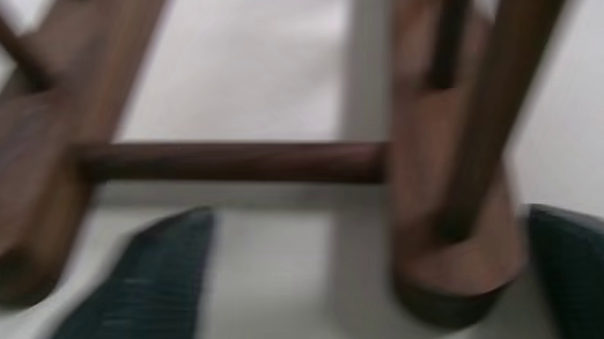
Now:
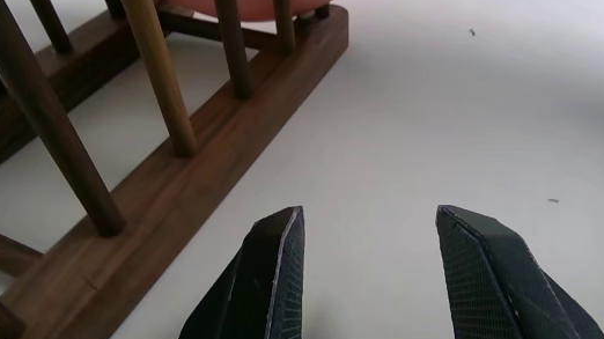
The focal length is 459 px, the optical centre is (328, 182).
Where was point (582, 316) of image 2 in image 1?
on the gripper
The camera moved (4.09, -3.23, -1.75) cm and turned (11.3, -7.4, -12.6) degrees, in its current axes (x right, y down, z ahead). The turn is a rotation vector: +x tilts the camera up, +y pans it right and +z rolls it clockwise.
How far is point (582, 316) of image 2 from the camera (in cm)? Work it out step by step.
In image 1: it moves with the camera, so can't triangulate
Depth by eye ≈ 6.7 cm
